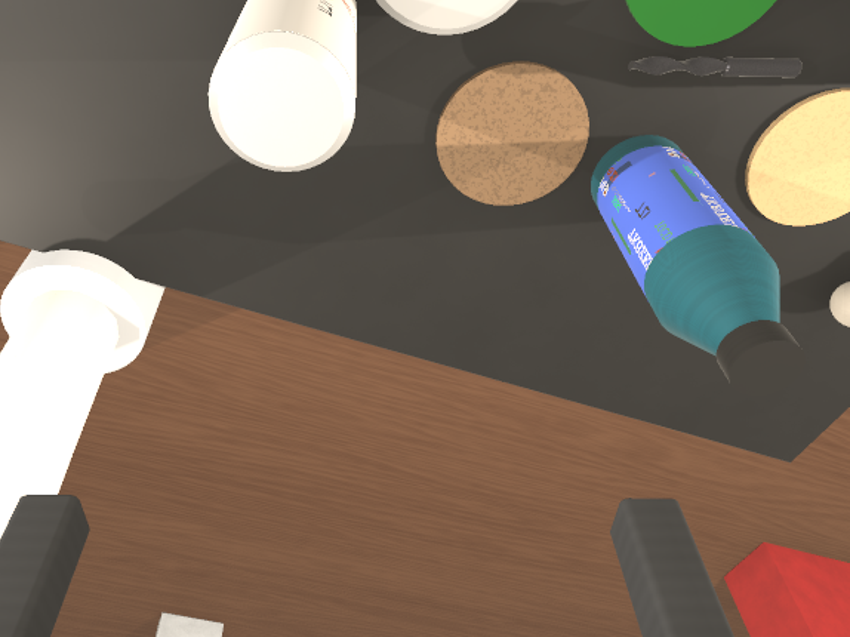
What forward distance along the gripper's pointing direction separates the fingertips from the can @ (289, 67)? 0.171 m.
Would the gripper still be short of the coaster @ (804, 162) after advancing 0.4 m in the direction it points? No.
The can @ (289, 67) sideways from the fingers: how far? Left by 0.025 m.
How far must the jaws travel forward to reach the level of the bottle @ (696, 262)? 0.189 m.
